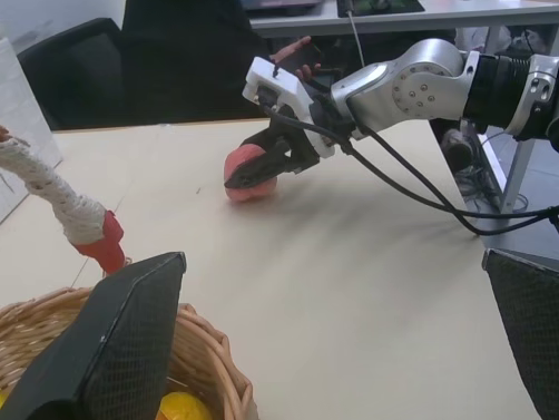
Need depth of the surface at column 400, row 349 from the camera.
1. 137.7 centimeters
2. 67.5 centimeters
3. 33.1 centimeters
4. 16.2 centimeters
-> 3.
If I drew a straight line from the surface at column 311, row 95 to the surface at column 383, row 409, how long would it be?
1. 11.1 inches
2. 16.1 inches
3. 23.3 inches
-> 1.
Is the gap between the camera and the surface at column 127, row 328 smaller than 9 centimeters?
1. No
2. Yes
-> 2.
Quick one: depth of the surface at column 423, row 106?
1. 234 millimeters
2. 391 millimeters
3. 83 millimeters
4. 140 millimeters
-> 2.
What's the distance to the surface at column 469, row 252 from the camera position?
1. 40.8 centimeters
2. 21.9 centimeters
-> 1.
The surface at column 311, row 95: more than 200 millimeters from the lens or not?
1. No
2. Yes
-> 2.
